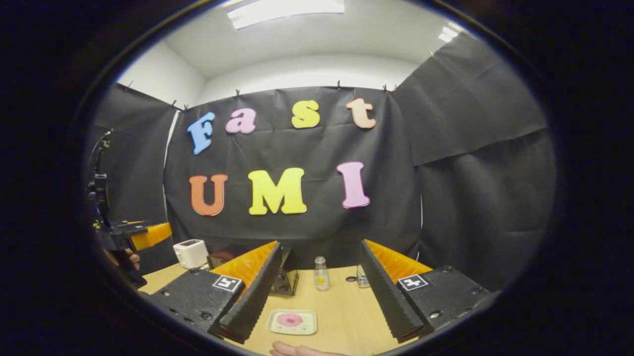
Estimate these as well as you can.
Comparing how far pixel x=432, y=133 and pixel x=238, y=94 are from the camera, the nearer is pixel x=432, y=133.
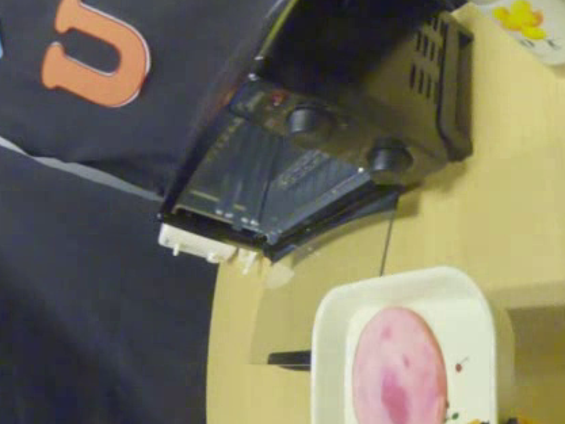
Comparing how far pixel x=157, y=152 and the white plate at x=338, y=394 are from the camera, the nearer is the white plate at x=338, y=394.
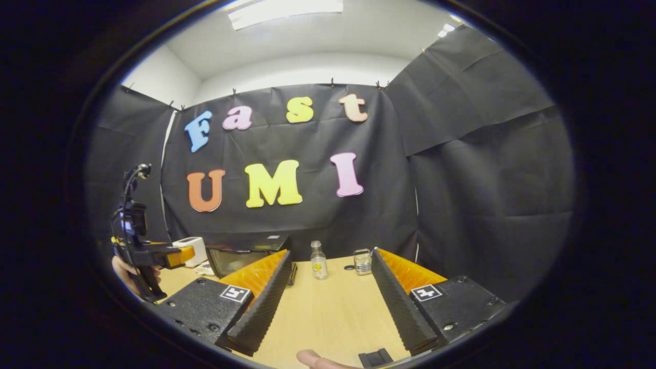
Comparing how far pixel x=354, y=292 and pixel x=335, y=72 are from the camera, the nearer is pixel x=354, y=292.
